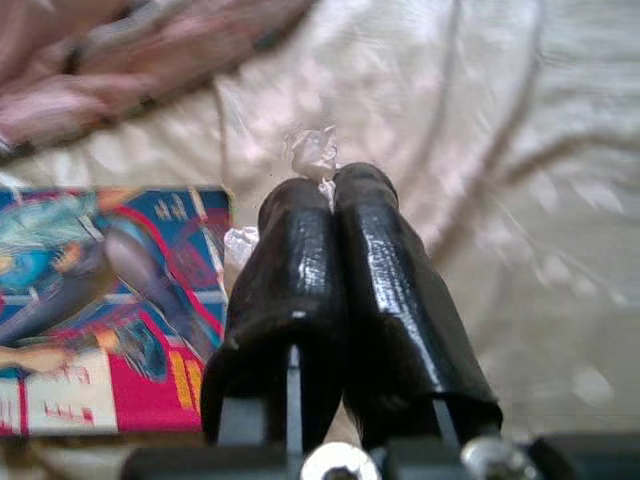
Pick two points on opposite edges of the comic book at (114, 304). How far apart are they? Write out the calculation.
Physical span ≈ 14.1 cm
Edges: (114, 188), (114, 432)
Apparent span = 432 − 188 = 244 px
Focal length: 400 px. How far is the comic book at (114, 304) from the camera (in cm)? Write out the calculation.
Depth = focal length × physical span / apparent span = 400 × 14.1 / 244 = 23.1 cm
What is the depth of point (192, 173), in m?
0.273
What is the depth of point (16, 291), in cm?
22.0
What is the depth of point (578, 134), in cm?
32.5
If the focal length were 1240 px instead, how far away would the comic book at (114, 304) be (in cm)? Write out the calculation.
Depth = focal length × physical span / apparent span = 1240 × 14.1 / 244 = 71.7 cm
